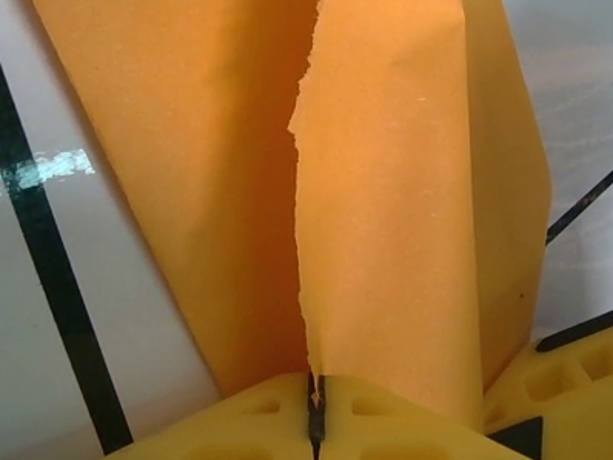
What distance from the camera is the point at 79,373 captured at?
75mm

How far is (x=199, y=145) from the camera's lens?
0.08m

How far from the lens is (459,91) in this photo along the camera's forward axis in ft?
0.32

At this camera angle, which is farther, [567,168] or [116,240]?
[567,168]

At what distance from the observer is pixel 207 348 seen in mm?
86

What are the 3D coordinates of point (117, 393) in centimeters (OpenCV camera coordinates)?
(-2.4, 2.1, 7.9)

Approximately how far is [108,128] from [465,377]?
77 mm

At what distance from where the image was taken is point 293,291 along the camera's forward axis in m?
0.09

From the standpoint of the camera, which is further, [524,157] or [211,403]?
[524,157]

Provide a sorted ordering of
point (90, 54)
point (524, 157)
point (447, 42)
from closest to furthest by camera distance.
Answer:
1. point (90, 54)
2. point (447, 42)
3. point (524, 157)

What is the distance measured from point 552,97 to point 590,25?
3.7cm

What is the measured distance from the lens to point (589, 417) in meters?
0.12

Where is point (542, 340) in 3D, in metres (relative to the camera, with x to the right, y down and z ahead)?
(0.058, 0.027, 0.151)

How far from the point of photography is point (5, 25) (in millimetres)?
66

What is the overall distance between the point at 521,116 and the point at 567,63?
39 millimetres

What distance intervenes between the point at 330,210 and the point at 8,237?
42 millimetres

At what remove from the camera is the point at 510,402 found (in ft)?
0.44
